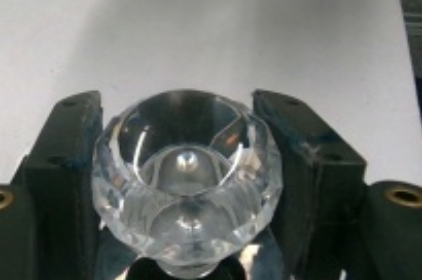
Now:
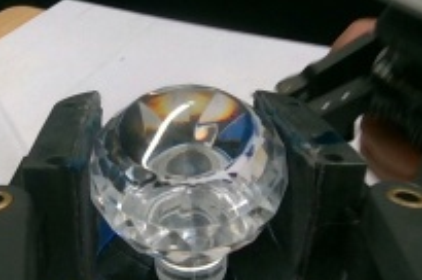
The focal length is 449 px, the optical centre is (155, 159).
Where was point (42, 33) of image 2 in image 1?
out of view
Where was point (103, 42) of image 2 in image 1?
out of view
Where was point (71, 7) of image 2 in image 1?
out of view
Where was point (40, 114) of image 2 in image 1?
out of view
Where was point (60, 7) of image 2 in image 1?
out of view
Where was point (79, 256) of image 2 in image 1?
on the gripper
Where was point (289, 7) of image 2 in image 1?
out of view
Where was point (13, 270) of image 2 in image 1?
on the gripper
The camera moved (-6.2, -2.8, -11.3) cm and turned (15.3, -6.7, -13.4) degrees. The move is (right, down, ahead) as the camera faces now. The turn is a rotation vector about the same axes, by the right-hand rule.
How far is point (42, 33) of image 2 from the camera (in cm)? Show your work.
Match in image 1: out of view, so can't triangulate
Estimated depth ≈ 56.1 cm
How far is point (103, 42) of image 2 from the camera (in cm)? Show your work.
Match in image 1: out of view, so can't triangulate
Estimated depth ≈ 54.2 cm
